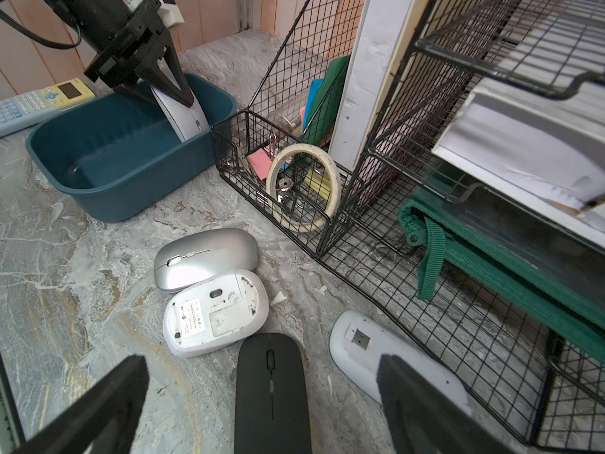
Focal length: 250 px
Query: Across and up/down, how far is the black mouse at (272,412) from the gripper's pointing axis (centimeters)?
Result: In the gripper's own frame, pointing the fingers straight at the black mouse at (272,412) calls for a shift of 0.4 cm right and 12.1 cm down.
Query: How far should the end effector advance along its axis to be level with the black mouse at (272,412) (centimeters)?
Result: About 5.2 cm along the axis.
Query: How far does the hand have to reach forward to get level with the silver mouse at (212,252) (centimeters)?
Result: About 16.7 cm, forward only.
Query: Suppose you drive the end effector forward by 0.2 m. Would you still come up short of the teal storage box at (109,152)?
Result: yes
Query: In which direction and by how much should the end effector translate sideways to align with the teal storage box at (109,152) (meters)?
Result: Something like 0.240 m left.
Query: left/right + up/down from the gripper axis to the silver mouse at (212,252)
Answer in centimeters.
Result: Move the gripper 5.9 cm left and 5.9 cm down.
